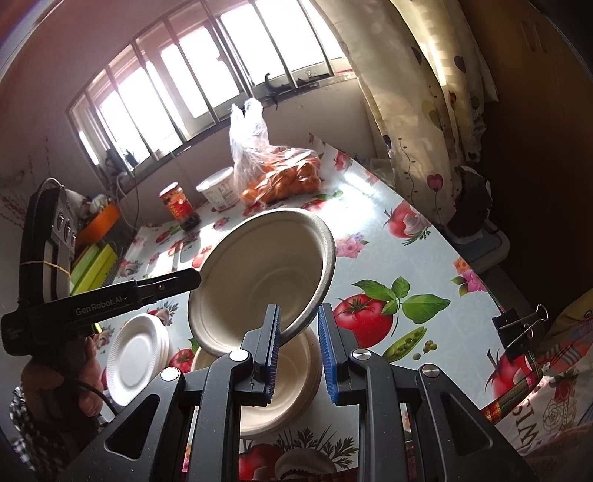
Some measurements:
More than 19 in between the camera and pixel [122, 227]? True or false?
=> true
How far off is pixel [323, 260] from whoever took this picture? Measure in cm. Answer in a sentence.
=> The camera is separated from pixel [323, 260] by 14.9 cm.
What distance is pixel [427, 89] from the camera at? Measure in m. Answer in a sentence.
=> Relative to the camera, pixel [427, 89] sits at a depth of 0.337 m.
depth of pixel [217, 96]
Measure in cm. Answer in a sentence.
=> Seen from the camera, pixel [217, 96] lies at a depth of 66.4 cm.
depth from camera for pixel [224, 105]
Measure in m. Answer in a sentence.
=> Relative to the camera, pixel [224, 105] sits at a depth of 0.670 m.
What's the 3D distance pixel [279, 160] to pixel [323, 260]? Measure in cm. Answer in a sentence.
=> The actual distance between pixel [279, 160] and pixel [323, 260] is close to 43.3 cm.
